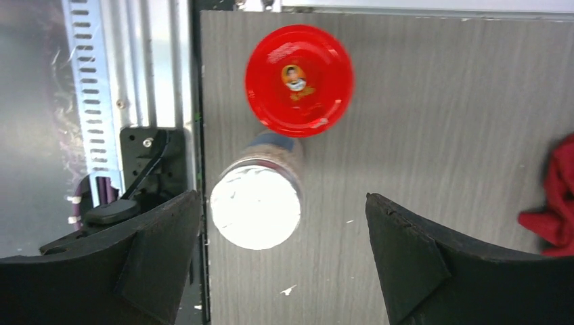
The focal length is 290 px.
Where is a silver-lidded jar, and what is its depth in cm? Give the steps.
Position in the image: (256, 198)
Opposite edges: (220, 178), (300, 203)
Apparent size = √((300 − 220)² + (203 − 178)²) = 84 px
True size ≈ 5.1 cm
Depth = focal length × true size / apparent size = 290 × 5.1 / 84 = 17.6 cm
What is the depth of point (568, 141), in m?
0.297
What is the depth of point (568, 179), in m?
0.285
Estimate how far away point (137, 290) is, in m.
0.087
